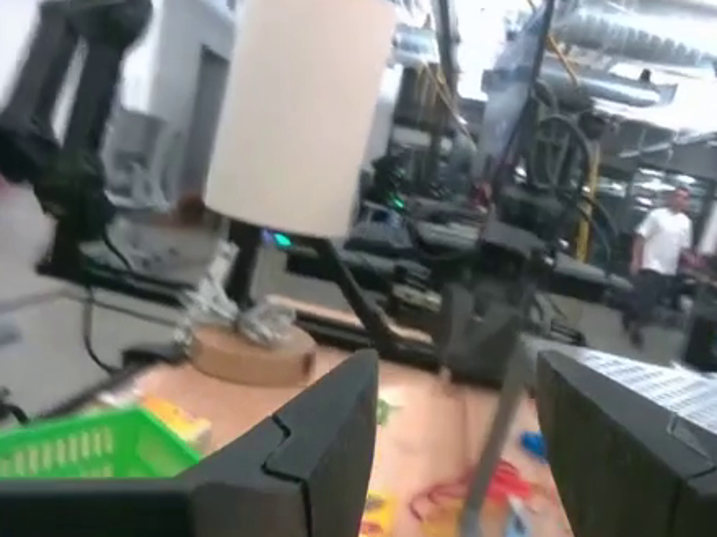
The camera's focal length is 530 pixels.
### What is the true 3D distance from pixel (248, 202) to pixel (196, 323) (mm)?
Estimated: 170 millimetres.

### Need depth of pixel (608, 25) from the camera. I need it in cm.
That's 354 centimetres.

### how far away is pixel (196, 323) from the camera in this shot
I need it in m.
Roughly 0.62 metres.

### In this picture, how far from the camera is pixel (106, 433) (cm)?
I'd say 36 centimetres.

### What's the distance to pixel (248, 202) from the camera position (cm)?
Maybe 54 centimetres.

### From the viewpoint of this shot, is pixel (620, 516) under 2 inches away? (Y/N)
N.

